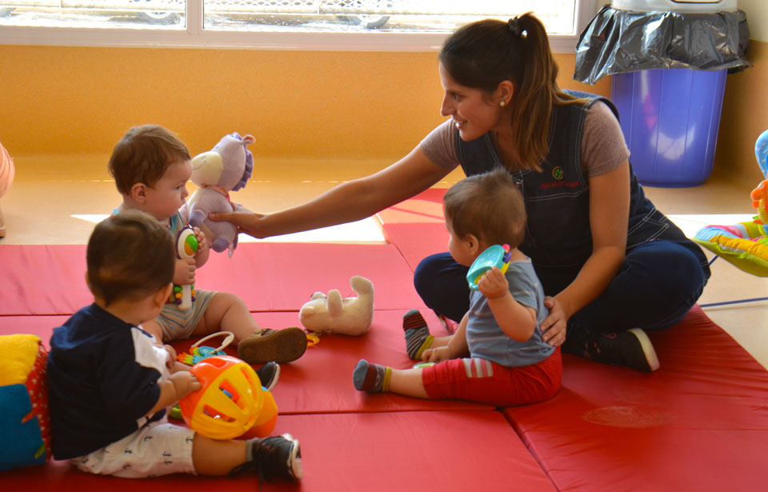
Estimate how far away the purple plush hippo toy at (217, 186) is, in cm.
212.9
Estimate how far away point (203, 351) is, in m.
2.02
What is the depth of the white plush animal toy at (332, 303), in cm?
219.5
